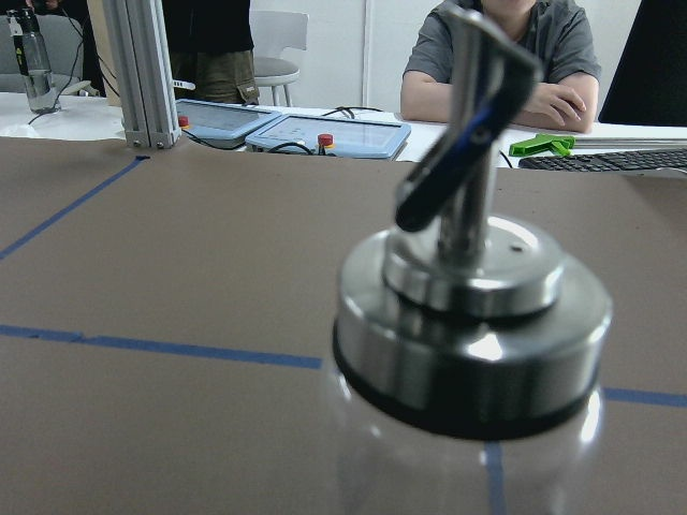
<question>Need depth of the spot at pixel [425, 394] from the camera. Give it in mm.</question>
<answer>179 mm</answer>
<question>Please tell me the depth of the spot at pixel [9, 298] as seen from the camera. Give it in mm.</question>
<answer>370 mm</answer>
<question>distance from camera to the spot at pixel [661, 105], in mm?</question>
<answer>688 mm</answer>
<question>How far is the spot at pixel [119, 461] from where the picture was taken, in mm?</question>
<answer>250 mm</answer>
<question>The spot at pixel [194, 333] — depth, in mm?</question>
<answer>340 mm</answer>
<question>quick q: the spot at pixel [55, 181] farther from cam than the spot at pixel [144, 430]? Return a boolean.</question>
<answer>true</answer>
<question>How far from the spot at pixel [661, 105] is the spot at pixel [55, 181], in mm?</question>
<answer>793 mm</answer>
